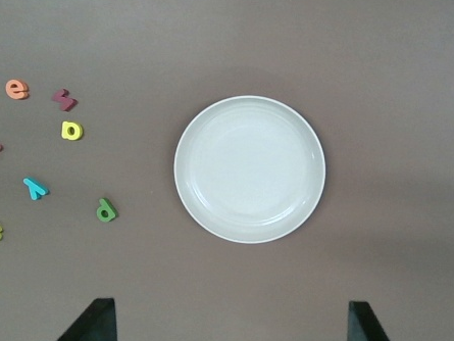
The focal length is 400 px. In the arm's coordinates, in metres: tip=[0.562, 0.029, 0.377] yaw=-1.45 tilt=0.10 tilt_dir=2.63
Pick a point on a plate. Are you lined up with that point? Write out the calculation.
Plate: at (249, 166)
Going straight down, the gripper lands at: (266, 156)
Offset right in the image ~ -0.024 m
Offset up in the image ~ -0.014 m
Image right, in the arm's axes = (cos(yaw), sin(yaw)) = (cos(-1.45), sin(-1.45)) = (0.121, -0.993)
Image up, in the arm's axes = (-sin(yaw), cos(yaw)) = (0.993, 0.121)
Move = offset right * image right + offset up * image up = -0.024 * (0.121, -0.993) + (-0.014) * (0.993, 0.121) = (-0.017, 0.022) m
Goal = tip + move = (0.562, 0.029) + (-0.017, 0.022) = (0.545, 0.051) m
Length of the move = sqrt((-0.017)**2 + 0.022**2) = 0.028 m
Lined up (within 0.02 m)? 0.028 >= 0.02, so no
